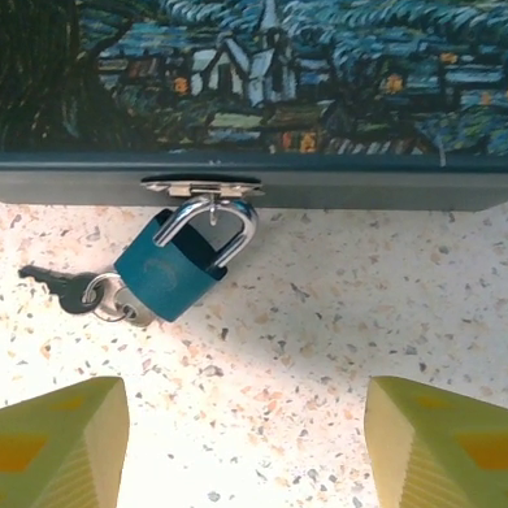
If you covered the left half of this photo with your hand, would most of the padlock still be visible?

No.

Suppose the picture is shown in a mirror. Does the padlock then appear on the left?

No.

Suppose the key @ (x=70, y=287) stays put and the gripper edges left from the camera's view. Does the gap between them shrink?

Yes.

